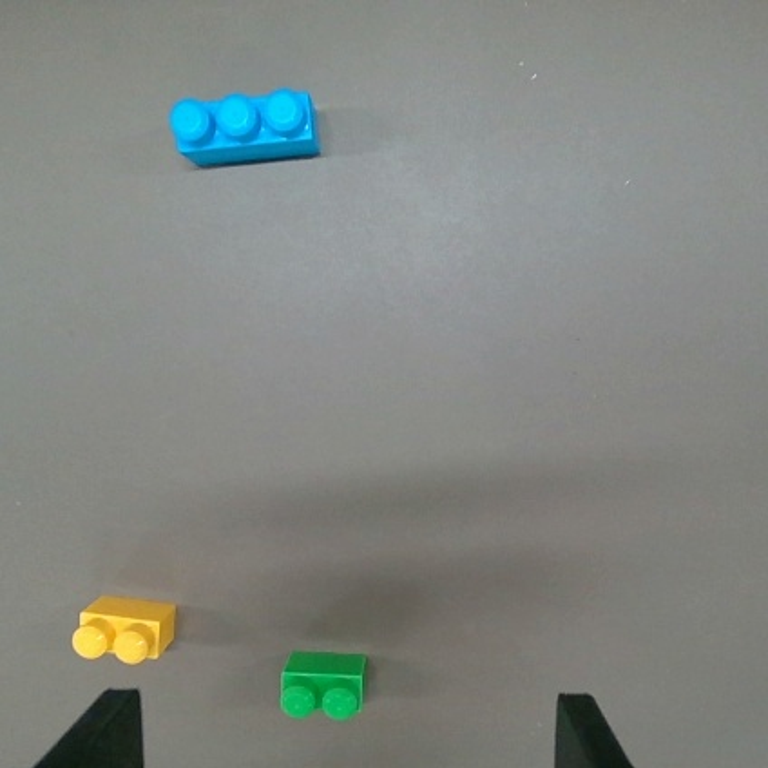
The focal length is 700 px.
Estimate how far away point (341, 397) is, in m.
0.543
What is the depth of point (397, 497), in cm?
55.5
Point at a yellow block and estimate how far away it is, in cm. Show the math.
Pixel: (131, 629)
Edges: (79, 625), (173, 636)
Span in the image = √((173 − 79)² + (636 − 625)²) = 95 px
True span ≈ 7.0 cm
Distance = focal length × true span / span in the image = 700 × 7.0 / 95 = 51.6 cm
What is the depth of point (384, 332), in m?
0.535
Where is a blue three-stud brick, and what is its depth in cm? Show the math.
Pixel: (236, 127)
Edges: (175, 134), (314, 121)
Span in the image = √((314 − 175)² + (134 − 121)²) = 140 px
True span ≈ 9.3 cm
Distance = focal length × true span / span in the image = 700 × 9.3 / 140 = 46.5 cm
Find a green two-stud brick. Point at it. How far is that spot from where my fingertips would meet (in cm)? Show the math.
Where the fingertips would meet: pixel (352, 708), depth ≈ 16.4 cm
Green two-stud brick: pixel (321, 680), depth ≈ 53.9 cm
Forward = object depth − fingertip depth = 53.9 − 16.4 = 37.5 cm
Right of the fingertips ≈ -4.8 cm
Down from the fingertips ≈ 12.0 cm
Total distance = √(forward² + right² + down²) = √(37.5² + (-4.8)² + 12.0²) = 39.7 cm
